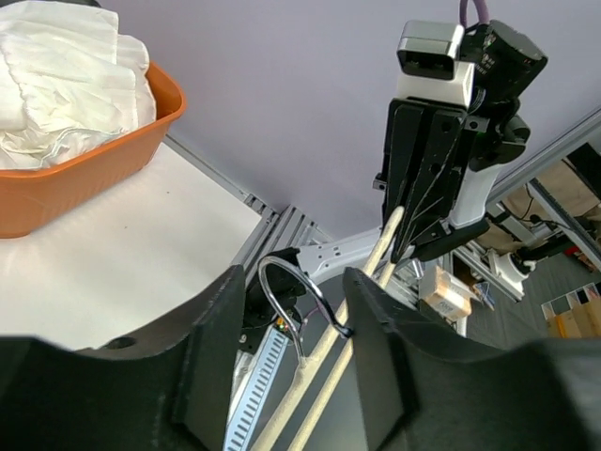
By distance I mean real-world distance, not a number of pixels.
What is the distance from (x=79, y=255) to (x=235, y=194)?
385mm

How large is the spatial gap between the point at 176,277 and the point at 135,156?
0.716 feet

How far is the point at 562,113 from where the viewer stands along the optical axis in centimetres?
64.7

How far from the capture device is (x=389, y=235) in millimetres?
277

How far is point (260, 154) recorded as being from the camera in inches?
34.32

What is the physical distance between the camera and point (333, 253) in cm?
61.1

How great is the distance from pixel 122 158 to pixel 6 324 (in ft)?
0.90

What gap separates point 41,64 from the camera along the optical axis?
48.2cm

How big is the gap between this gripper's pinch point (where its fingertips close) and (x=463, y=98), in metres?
0.22

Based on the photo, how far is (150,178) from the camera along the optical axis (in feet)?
2.41

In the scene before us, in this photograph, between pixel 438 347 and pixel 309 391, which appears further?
pixel 309 391

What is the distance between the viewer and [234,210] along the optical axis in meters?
0.82

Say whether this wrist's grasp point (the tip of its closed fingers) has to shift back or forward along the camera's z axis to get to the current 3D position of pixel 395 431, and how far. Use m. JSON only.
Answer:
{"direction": "back", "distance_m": 0.073}

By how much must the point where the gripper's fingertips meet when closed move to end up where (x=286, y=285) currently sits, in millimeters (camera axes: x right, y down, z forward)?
(-23, 72, 447)

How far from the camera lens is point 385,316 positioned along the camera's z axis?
0.09 meters

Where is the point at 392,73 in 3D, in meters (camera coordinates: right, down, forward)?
(0.169, -0.292, 0.684)

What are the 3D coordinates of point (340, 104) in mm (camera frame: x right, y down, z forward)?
(79, -254, 747)

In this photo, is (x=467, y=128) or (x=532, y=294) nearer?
(x=467, y=128)

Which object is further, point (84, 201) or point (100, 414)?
point (84, 201)

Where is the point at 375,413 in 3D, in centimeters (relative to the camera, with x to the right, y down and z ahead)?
(1.9, 4.8, 9.5)

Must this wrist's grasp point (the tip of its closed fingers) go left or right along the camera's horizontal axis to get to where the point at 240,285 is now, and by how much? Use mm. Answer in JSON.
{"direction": "left", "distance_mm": 20}

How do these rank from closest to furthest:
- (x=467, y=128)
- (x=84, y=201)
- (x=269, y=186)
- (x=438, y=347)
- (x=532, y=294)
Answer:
1. (x=438, y=347)
2. (x=467, y=128)
3. (x=84, y=201)
4. (x=269, y=186)
5. (x=532, y=294)

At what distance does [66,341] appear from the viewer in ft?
1.61

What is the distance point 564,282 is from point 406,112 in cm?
458.6

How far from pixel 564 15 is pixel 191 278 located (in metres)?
0.75

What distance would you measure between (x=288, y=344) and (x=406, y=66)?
544mm

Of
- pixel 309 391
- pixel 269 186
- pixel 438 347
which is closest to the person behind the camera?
pixel 438 347
